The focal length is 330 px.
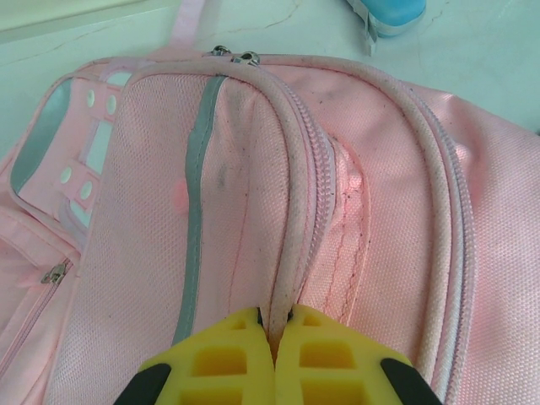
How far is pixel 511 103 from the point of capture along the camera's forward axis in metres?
0.40

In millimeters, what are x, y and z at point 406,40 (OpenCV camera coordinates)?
(173, -206, 419)

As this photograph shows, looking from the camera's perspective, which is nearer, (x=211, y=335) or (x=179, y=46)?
(x=211, y=335)

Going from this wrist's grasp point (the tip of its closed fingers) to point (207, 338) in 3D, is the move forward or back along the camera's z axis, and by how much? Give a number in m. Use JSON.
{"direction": "back", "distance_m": 0.021}

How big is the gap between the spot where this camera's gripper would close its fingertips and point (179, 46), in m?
0.40

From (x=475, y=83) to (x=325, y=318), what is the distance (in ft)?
1.43

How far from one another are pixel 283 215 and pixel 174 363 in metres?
0.04

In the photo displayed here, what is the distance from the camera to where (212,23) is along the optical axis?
1.374 feet

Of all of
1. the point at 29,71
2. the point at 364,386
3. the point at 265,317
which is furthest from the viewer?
the point at 29,71

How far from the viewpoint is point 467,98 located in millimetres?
396

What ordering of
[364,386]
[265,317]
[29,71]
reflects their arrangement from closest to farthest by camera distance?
[364,386]
[265,317]
[29,71]

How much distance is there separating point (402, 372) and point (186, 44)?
43.4cm

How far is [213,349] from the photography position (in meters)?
0.07

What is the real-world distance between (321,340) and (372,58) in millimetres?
413

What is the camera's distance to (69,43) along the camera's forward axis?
1.326 ft

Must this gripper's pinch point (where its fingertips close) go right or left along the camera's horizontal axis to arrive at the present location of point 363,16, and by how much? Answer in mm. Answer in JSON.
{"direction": "right", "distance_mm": 113}

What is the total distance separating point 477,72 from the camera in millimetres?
407

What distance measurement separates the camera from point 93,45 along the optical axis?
40.4 centimetres

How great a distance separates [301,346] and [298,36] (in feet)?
1.38

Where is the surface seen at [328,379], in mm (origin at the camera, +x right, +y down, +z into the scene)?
(10, 31, 58)

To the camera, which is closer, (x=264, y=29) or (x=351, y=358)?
(x=351, y=358)

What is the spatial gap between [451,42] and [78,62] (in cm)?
46.6

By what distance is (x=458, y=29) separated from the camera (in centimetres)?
42.7

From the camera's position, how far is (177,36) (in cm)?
41.1

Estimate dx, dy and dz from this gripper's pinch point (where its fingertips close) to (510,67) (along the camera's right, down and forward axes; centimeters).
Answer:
(30.0, -20.4, 31.8)

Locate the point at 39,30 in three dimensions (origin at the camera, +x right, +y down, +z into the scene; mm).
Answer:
(-288, -213, 409)

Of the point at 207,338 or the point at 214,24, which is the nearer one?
the point at 207,338
